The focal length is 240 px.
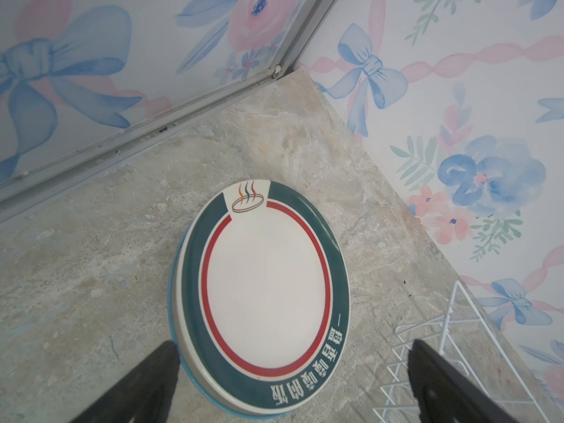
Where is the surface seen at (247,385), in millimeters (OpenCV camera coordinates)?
(-27, 132, 190)

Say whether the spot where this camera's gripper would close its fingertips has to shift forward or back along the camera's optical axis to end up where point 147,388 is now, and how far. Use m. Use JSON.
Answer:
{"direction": "back", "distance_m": 0.019}

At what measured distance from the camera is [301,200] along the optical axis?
0.29 m

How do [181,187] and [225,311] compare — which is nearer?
[225,311]

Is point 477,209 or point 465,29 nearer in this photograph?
point 465,29

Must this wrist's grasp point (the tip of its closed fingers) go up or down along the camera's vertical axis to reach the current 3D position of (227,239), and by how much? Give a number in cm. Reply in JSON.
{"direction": "up", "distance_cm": 2.7}

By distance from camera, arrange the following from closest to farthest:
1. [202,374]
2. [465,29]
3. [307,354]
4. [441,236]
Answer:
[202,374], [307,354], [465,29], [441,236]

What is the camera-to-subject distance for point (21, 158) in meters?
0.22

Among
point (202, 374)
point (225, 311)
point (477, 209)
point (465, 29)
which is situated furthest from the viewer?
point (477, 209)

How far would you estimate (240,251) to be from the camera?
0.785ft

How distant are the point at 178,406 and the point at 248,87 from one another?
1.454 ft

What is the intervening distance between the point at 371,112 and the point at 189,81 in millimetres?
324

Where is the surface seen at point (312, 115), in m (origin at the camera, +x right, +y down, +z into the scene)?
(0.058, -0.164, 0.437)

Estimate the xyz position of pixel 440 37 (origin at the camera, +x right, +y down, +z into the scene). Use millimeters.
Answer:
(238, -244, 347)

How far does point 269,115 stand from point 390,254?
0.31m

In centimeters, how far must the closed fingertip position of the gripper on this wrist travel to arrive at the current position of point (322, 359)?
17.9

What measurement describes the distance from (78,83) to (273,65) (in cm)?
34.9

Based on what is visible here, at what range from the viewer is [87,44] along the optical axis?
18.8 centimetres

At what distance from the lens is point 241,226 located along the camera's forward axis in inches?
9.61

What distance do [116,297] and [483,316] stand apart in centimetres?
72.2

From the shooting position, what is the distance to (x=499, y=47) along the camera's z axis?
0.32 meters

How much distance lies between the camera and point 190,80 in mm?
325

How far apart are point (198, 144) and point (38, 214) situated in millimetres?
154

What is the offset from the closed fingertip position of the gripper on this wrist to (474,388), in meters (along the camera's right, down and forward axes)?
(0.052, -0.005, -0.028)

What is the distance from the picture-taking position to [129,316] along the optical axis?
208 millimetres

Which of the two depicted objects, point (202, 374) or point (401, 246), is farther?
point (401, 246)

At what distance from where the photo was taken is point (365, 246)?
39.4 cm
